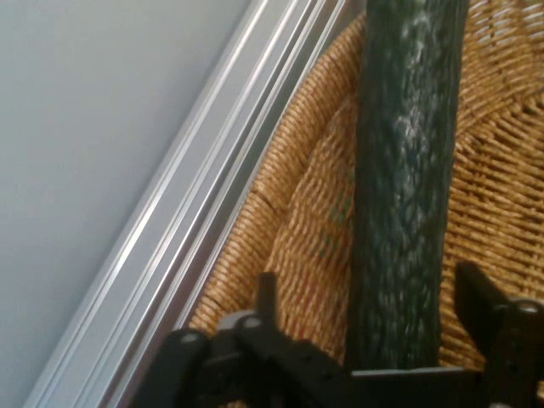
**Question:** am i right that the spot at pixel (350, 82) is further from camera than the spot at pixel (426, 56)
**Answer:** yes

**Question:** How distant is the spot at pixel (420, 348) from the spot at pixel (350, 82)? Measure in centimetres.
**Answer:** 12.8

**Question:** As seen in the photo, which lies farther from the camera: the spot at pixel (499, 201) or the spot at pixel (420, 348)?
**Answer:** spot at pixel (499, 201)

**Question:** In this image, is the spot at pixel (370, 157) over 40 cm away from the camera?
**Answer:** no

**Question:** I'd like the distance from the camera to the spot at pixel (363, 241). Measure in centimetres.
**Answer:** 20.5

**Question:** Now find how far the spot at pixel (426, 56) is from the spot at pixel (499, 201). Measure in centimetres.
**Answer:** 8.1

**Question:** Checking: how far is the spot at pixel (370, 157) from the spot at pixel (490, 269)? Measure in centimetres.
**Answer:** 7.7

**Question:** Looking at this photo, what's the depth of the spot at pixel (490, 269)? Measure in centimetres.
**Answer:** 22.8

